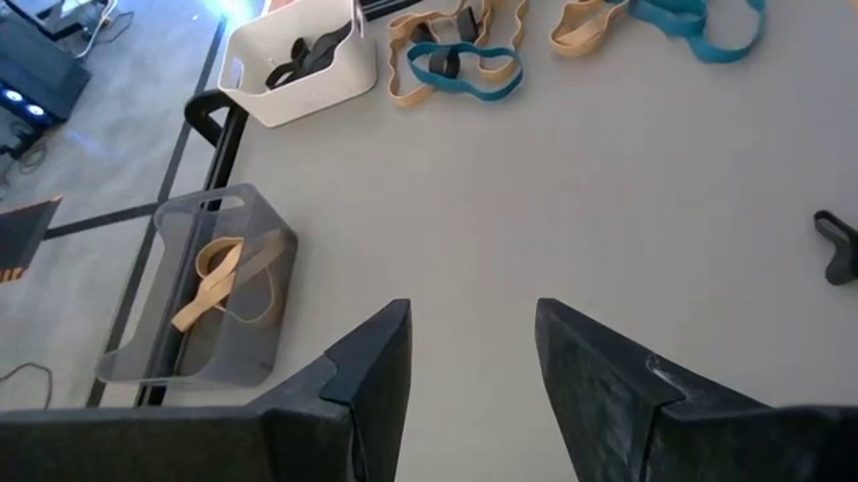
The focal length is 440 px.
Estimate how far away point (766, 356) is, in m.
0.296
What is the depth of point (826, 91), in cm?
36.5
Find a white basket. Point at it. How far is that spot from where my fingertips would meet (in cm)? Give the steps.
Where the fingertips would meet: at (473, 320), depth ≈ 11.0 cm
White basket: at (263, 39), depth ≈ 62.1 cm
Ahead = object depth − fingertip depth = 62.1 − 11.0 = 51.1 cm
Right of the fingertips ≈ -25.5 cm
Down from the fingertips ≈ -31.6 cm
Straight-line distance = √(ahead² + right² + down²) = √(51.1² + (-25.5)² + (-31.6)²) = 65.3 cm
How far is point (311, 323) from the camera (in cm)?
43.3
